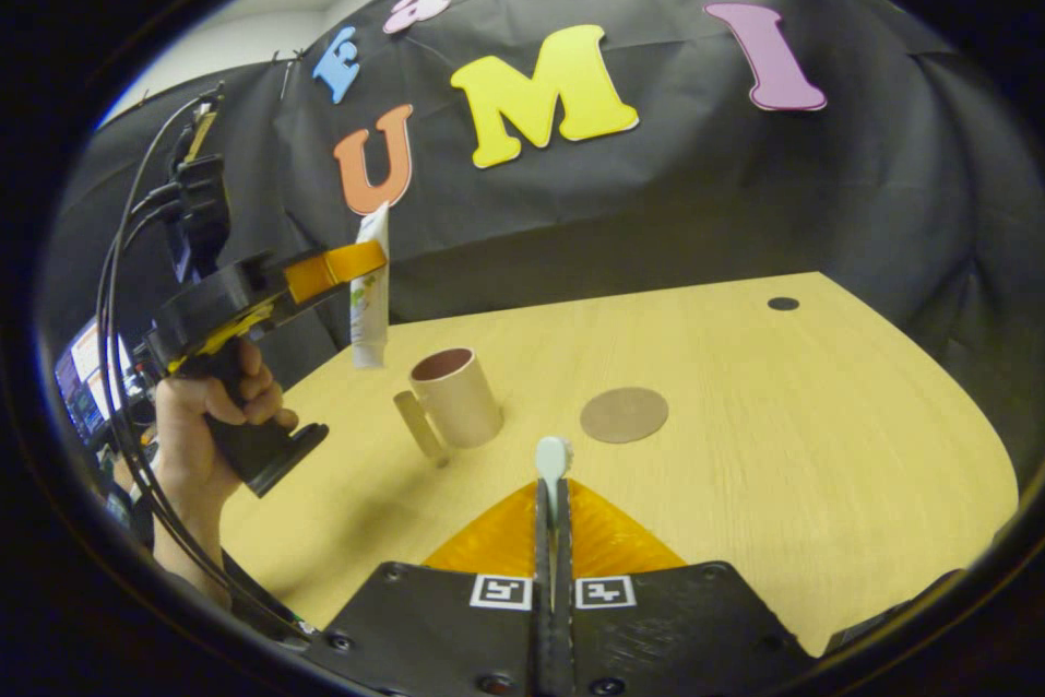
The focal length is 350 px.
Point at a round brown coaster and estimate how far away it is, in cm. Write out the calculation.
Position in the image: (624, 414)
Edge pixels: (581, 423), (668, 406)
Apparent span = √((668 − 581)² + (423 − 406)²) = 89 px
Real span ≈ 9.0 cm
Distance = focal length × real span ÷ apparent span = 350 × 9.0 ÷ 89 = 35.4 cm
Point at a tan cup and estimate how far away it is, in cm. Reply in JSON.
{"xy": [458, 398], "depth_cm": 30.8}
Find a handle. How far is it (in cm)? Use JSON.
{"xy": [420, 426], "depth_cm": 28.4}
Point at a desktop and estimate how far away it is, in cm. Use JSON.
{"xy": [786, 450], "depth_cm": 23.4}
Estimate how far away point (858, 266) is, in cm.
48.7
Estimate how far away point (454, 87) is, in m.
0.585
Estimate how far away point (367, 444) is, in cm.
37.0
